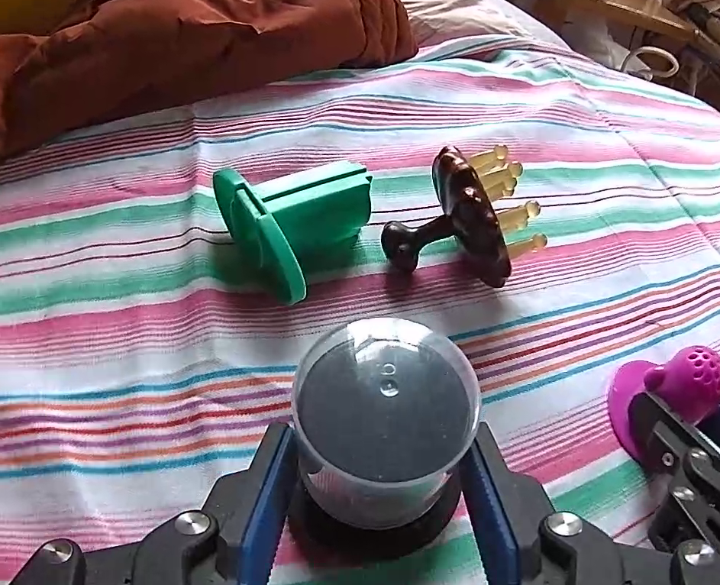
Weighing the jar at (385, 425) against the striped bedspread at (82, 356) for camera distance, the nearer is the jar.
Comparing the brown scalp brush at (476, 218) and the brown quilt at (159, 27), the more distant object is the brown quilt.
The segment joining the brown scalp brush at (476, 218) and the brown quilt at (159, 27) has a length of 22.6 cm.
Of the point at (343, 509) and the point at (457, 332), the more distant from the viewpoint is the point at (457, 332).
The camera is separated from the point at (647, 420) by 15.8 cm.
